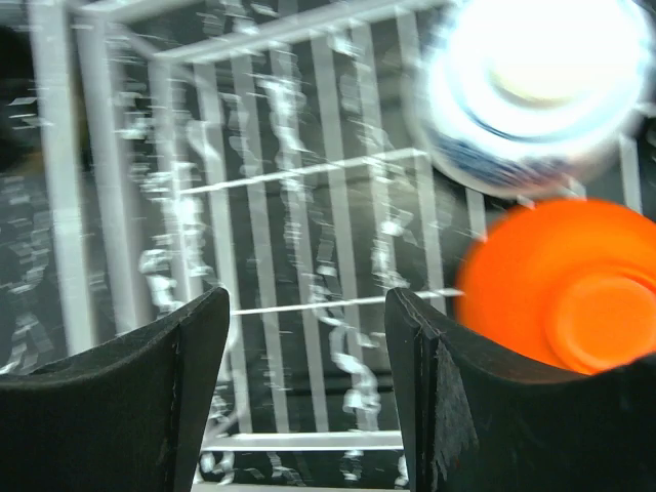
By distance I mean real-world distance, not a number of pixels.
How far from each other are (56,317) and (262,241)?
210 mm

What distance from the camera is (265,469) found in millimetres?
316

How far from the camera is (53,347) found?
0.359 meters

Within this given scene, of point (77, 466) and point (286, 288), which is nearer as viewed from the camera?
point (77, 466)

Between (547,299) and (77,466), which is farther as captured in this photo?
(547,299)

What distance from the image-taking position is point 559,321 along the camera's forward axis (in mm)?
174

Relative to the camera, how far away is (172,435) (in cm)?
9.5

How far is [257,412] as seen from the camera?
12.39 inches

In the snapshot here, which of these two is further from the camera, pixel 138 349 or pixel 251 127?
pixel 251 127

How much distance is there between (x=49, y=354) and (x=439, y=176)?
0.368 meters

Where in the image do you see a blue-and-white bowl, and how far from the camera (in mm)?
(533, 92), 165 mm

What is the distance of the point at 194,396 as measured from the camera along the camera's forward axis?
0.111 meters

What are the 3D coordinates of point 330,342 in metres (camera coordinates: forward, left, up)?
(0.298, -0.001, -0.069)

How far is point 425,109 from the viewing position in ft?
0.675

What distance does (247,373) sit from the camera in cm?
31.5

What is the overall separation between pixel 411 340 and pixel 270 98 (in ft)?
0.796

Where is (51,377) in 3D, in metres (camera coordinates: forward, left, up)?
(0.067, 0.046, -0.021)

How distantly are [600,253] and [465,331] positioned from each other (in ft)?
0.393

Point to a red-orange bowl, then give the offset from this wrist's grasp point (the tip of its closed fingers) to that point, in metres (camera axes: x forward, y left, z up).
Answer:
(569,297), offset (0.025, -0.113, -0.004)
